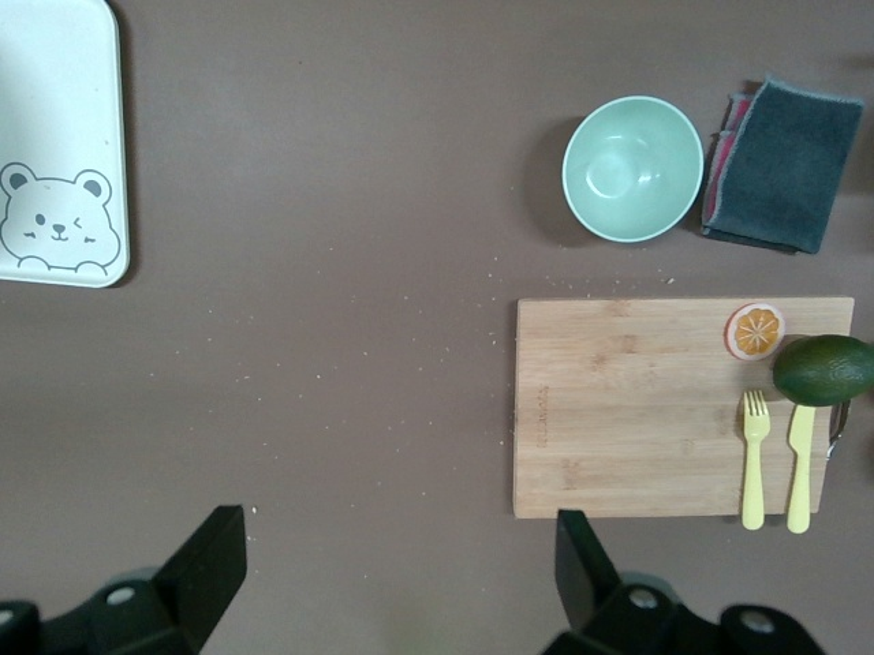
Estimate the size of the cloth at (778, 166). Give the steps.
Actual size ~ 14.1 cm
Edge pixels: (759, 246), (798, 89)
Apparent size = sqrt((798 - 759)**2 + (246 - 89)**2) = 162 px
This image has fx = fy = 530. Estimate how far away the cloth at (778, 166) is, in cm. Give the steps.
Depth = focal length * actual size / apparent size = 530 * 14.1 / 162 = 46.1 cm
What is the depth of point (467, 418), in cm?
55.3
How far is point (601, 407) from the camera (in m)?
0.535
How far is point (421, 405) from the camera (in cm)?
55.0
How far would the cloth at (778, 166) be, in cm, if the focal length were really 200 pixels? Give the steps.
Depth = focal length * actual size / apparent size = 200 * 14.1 / 162 = 17.4 cm
